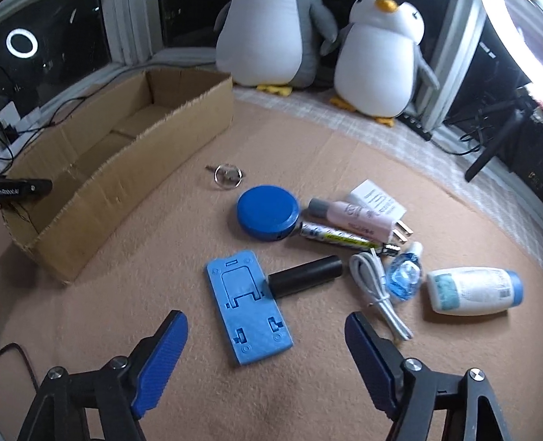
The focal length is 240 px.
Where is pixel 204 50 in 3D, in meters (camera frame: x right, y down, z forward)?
(-0.157, -0.425, 0.472)

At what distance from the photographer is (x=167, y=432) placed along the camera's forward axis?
99mm

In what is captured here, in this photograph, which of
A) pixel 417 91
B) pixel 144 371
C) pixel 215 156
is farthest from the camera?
pixel 417 91

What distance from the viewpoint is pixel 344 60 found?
0.289 meters

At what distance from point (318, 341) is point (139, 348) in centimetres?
11.6

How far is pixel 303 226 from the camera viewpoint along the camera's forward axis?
0.582 feet

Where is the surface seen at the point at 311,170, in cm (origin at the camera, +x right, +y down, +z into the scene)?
(4.1, -5.1, 24.2)

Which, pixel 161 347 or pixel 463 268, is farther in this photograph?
pixel 463 268

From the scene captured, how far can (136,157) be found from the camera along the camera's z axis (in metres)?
0.166

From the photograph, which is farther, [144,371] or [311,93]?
[311,93]

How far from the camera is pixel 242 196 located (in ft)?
0.650

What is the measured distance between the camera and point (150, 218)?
0.640 ft

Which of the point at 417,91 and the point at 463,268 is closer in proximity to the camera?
the point at 463,268

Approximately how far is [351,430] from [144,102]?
17.67 inches

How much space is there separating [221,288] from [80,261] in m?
0.123

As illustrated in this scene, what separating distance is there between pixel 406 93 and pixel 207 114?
0.278 meters

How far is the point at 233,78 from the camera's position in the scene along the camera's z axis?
1.162 ft

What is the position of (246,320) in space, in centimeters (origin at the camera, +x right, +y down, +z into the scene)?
(-1.6, 6.4, 14.5)

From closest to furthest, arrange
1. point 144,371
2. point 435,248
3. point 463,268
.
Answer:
point 144,371
point 463,268
point 435,248

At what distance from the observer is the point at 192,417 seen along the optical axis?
109 millimetres

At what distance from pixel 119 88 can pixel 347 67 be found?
32.0 cm

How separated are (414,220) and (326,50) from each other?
28.7 cm

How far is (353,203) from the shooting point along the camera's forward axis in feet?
0.648
